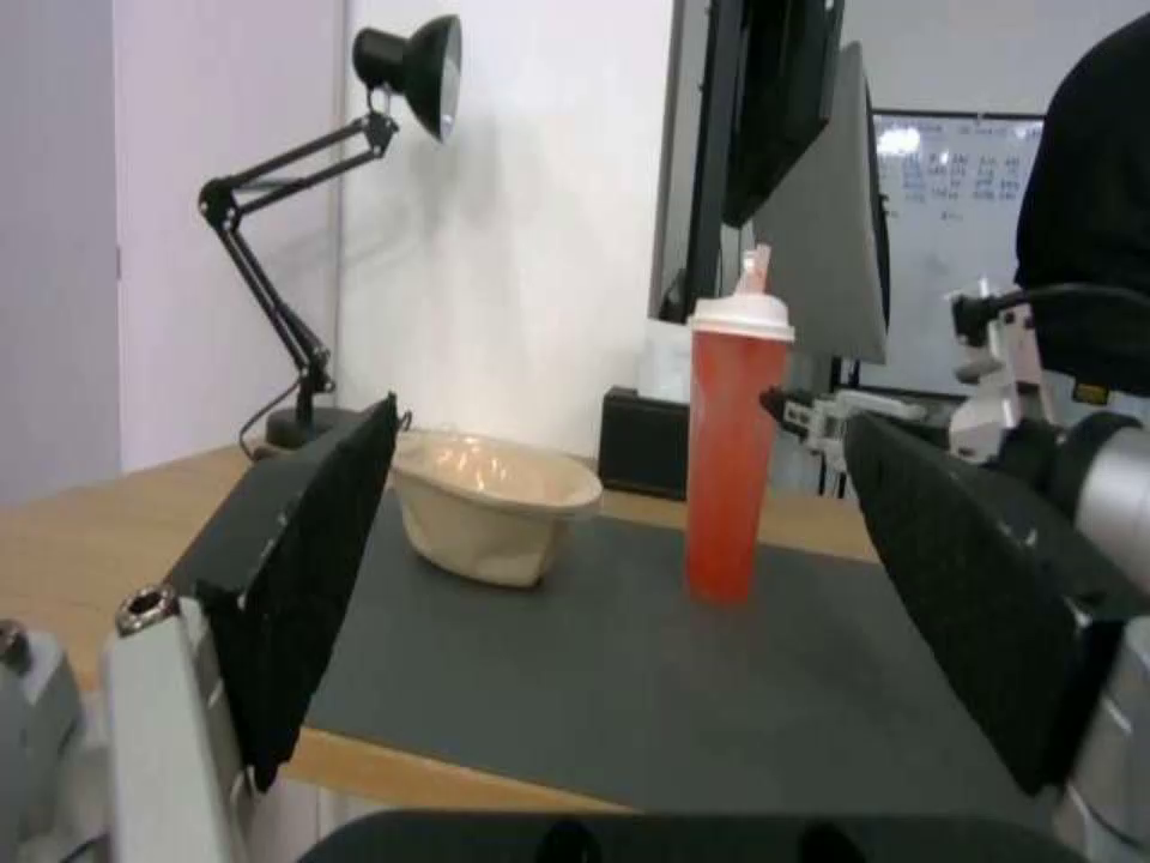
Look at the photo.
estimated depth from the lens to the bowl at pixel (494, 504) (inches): 16.8
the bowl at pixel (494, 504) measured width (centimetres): 14.4
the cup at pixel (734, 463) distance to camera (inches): 18.4
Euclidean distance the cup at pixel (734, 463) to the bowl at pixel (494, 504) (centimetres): 19.4
